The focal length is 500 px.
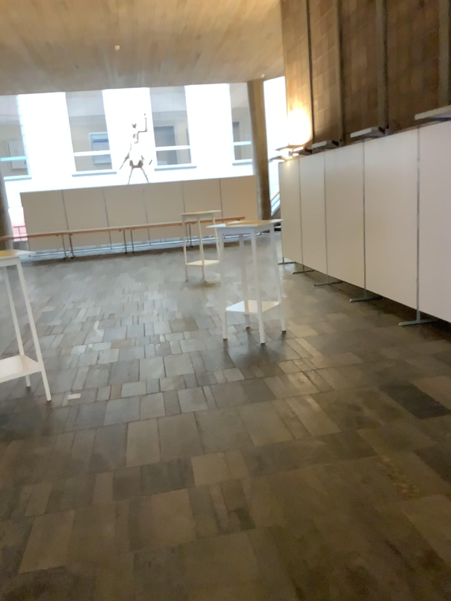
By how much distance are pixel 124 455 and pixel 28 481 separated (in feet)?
1.78

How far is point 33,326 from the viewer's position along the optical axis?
4145 millimetres

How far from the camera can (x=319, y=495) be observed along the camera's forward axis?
96.1 inches

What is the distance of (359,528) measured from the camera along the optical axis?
219 cm

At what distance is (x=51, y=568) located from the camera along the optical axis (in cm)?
212

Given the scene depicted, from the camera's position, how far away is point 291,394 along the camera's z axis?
365cm

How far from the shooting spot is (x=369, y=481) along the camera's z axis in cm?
252

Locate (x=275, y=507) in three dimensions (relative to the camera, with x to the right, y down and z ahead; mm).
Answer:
(232, 1000, 2383)

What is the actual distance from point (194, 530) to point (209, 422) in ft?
3.53

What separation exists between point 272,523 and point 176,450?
0.88 meters

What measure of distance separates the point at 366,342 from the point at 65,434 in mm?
2727

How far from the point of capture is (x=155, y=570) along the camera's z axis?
204 centimetres

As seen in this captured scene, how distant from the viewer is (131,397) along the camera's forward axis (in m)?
3.85

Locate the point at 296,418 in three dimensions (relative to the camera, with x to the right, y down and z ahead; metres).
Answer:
(0.46, 0.79, 3.27)

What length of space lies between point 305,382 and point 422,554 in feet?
6.14

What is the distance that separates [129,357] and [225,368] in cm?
104

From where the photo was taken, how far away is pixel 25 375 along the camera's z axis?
3.95m

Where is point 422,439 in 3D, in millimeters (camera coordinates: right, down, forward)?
(1136, 812, 2873)
